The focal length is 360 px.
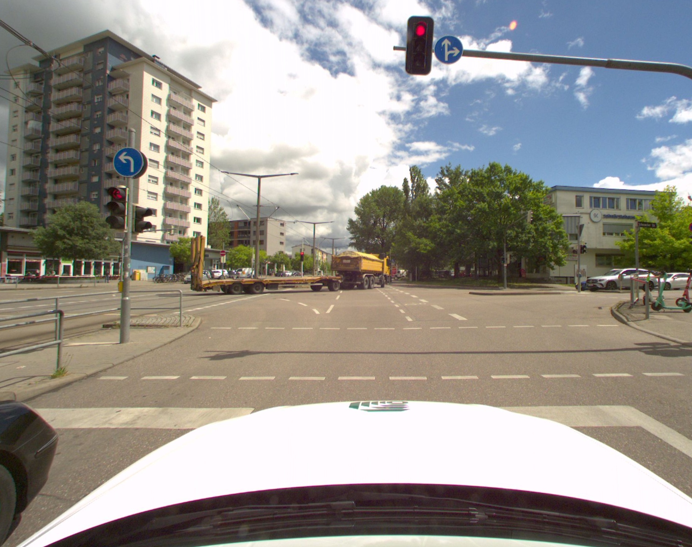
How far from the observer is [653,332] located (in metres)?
7.35

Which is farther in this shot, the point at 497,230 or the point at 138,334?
the point at 497,230

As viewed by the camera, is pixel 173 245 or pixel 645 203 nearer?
pixel 645 203

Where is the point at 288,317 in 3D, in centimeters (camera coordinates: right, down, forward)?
(-169, 132, 1134)

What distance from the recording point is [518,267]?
1908 inches

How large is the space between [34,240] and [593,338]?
2067 inches

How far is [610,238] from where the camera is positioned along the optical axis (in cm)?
3787

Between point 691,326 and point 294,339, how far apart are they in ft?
29.3

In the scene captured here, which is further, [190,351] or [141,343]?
[141,343]

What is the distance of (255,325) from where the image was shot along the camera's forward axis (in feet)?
31.8

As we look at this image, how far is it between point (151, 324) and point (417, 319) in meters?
7.12

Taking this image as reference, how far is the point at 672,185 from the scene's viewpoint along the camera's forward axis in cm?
3545

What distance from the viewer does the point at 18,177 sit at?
72.3 metres

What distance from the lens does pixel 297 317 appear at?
37.4 feet

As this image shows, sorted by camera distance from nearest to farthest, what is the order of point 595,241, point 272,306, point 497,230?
point 272,306
point 497,230
point 595,241

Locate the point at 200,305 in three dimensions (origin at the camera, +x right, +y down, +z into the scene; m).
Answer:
(-6.08, 1.35, 15.95)

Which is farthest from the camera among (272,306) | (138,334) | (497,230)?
(497,230)

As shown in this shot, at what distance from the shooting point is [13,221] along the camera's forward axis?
7206cm

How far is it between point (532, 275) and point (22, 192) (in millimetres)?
87877

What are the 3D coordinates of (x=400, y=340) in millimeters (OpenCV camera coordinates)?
(1156, 1366, 7422)

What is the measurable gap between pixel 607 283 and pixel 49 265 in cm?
6766

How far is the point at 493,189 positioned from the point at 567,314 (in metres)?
25.6

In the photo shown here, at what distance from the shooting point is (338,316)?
450 inches
